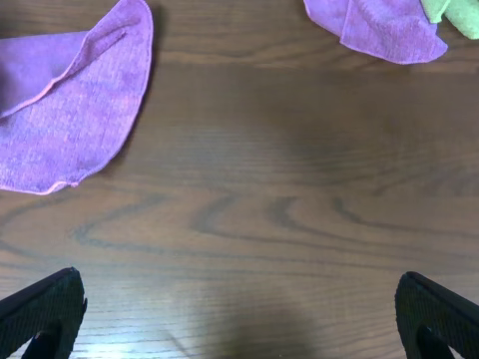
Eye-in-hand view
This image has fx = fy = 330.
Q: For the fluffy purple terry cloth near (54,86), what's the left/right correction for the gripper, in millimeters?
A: Roughly 236 mm to the left.
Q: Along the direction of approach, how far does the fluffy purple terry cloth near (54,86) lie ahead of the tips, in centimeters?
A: Close to 34.9 cm.
